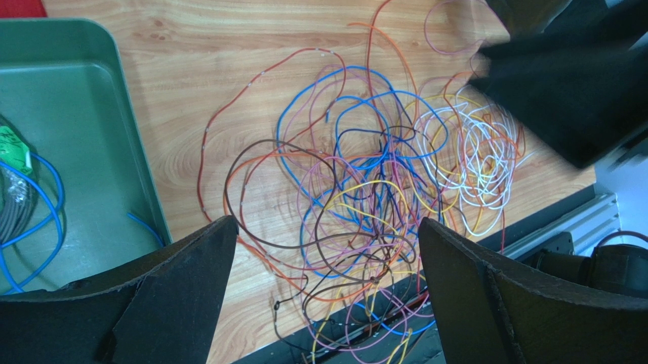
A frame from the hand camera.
Lining my fingers up with the green tray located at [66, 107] takes a sideways move of 17.9 centimetres left.
The remaining forward travel before the fingers are even with the green tray is 10.0 centimetres.
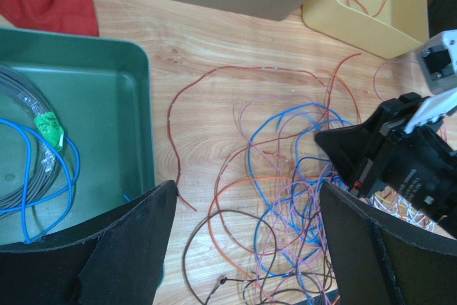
Lining my fingers up with the green tray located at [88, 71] takes a sideways move of 13.9 centimetres left.
The remaining forward travel before the fingers are even with the green tray is 12.4 centimetres.
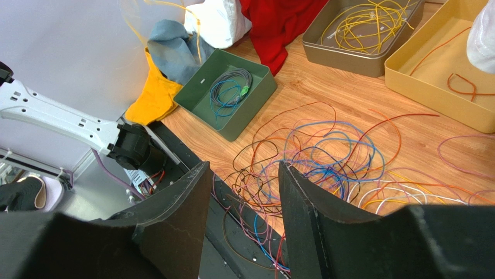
Lining my fingers up with the yellow tray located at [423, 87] takes a sideways move of 28.5 centimetres right.
The remaining forward travel before the fingers are even with the yellow tray is 23.1 centimetres.
